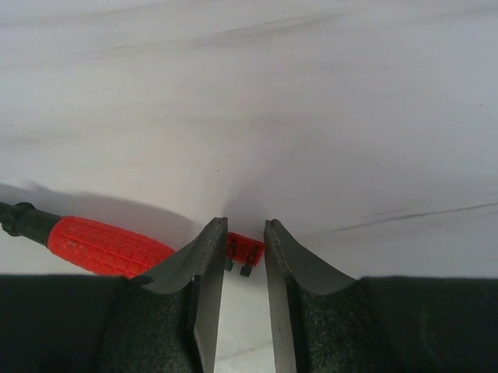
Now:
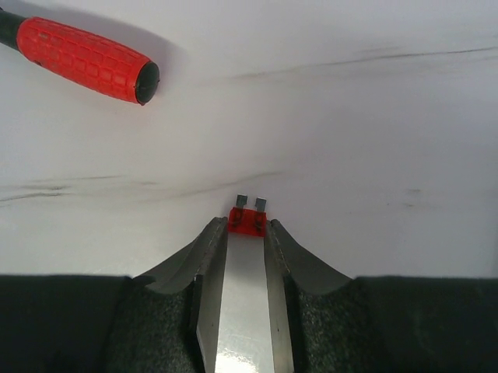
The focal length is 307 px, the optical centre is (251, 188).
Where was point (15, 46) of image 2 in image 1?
[46, 246]
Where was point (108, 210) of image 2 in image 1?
out of view
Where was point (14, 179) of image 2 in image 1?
hidden
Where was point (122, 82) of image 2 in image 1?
hidden
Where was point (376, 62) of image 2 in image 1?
[390, 227]
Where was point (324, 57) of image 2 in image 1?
[339, 226]
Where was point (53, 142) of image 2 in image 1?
hidden
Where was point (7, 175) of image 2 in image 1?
hidden
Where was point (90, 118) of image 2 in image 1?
hidden
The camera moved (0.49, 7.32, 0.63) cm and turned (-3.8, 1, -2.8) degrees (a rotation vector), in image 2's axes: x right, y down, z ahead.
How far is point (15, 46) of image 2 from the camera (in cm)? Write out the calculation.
In image 1: (46, 246)
Lens distortion: small
Corrected for the turn = (46, 246) rotated by (3.8, -1, 2.8) degrees = (38, 216)
Shift in y = 216 - 46 = 170 px
Pixels from centre = 216 - 188 = 28 px
Depth = (focal length * move down - pixels from centre * move ahead) / shift = (307 * 7.32 - 28 * 0.63) / 170 = (2247.24 - 17.64) / 170 = 2229.6 / 170 = 13.1 cm
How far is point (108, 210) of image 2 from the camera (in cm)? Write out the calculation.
In image 1: out of view, so can't triangulate
Depth ≈ 14.8 cm
